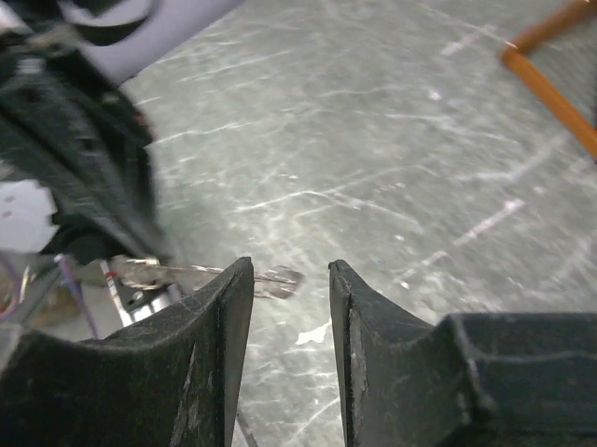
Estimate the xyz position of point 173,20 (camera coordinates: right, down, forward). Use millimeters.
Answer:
(-219, -332, 602)

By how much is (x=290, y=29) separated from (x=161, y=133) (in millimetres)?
260

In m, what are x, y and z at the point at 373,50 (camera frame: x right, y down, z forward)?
(0.100, -0.249, 0.533)

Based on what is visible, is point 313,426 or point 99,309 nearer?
point 313,426

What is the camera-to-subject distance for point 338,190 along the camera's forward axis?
494 mm

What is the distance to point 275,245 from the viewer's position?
49.3cm

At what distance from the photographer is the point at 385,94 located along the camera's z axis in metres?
0.51

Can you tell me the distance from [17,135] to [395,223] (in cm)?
39.2

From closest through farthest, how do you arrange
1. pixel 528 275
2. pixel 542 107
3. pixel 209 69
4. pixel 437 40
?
pixel 528 275 → pixel 542 107 → pixel 437 40 → pixel 209 69

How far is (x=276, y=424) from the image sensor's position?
0.44 m

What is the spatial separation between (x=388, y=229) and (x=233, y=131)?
0.27m

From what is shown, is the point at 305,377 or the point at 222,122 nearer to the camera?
the point at 305,377

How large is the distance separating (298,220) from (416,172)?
0.17 meters

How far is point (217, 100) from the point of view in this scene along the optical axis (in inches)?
22.31

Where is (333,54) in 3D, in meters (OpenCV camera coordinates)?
(0.042, -0.249, 0.545)

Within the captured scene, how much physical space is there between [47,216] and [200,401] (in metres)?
0.39

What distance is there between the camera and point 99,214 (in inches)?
8.01

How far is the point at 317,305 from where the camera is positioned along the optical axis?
0.46 m

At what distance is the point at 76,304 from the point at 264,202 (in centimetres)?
32.6

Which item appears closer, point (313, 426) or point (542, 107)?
point (313, 426)

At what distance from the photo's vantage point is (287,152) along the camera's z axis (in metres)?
0.52

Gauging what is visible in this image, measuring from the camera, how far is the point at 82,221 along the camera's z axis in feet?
1.31

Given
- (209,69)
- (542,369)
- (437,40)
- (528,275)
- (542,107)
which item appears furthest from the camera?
(209,69)
